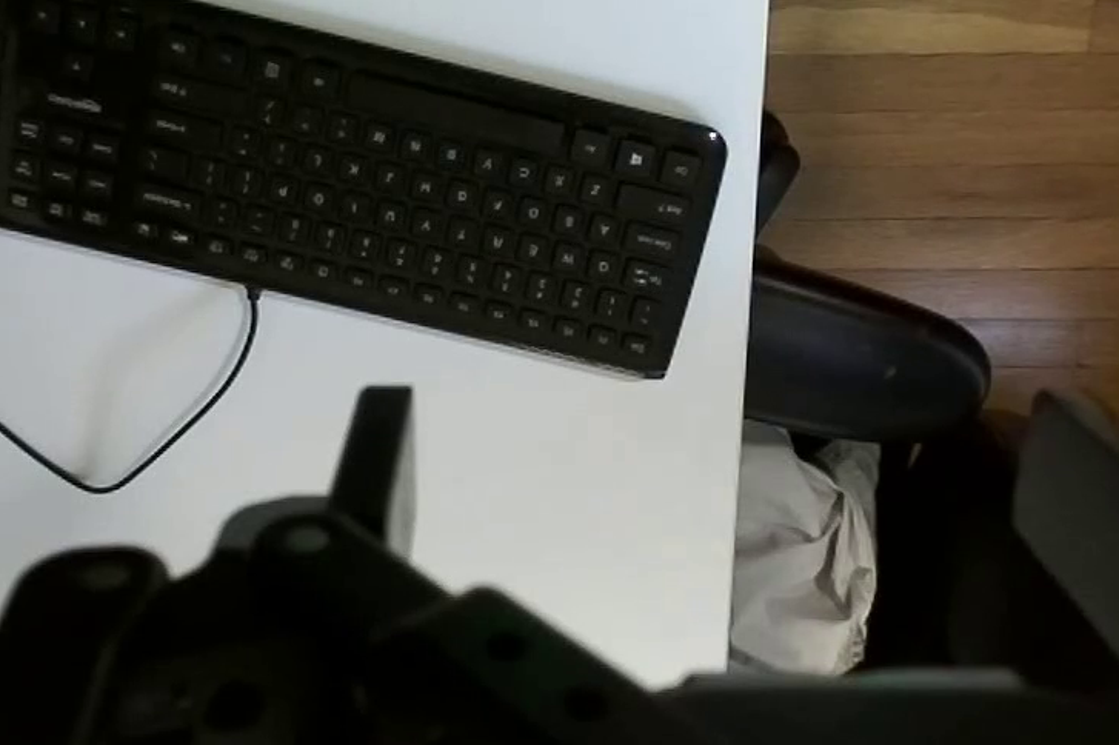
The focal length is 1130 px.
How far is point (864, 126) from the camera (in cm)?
128.5
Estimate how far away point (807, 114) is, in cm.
128.5
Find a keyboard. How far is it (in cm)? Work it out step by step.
Pixel: (82, 110)
Endpoints: (229, 281), (291, 25)
Size in pixels = √((291 − 229)² + (281 − 25)²) = 263 px
True size ≈ 13.7 cm
Depth = focal length × true size / size in pixels = 1130 × 13.7 / 263 = 58.9 cm
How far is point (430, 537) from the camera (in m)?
0.660
